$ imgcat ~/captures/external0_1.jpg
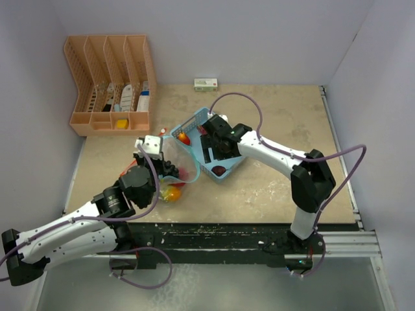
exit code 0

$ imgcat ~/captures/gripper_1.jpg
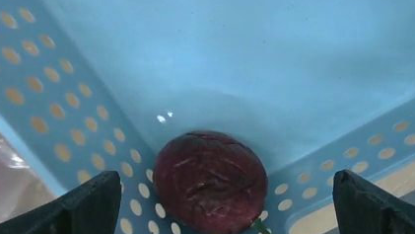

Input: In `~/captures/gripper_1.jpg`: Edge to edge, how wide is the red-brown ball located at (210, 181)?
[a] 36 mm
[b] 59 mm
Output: b
